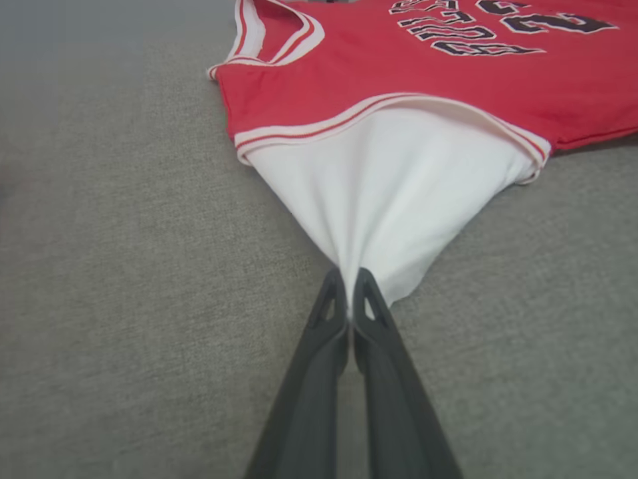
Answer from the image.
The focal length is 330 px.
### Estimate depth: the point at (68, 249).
roughly 0.142 m

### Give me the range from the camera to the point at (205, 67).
roughly 0.219 m

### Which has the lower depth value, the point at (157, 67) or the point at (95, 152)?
the point at (95, 152)

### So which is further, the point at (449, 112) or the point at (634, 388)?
the point at (449, 112)

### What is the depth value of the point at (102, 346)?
roughly 0.119 m

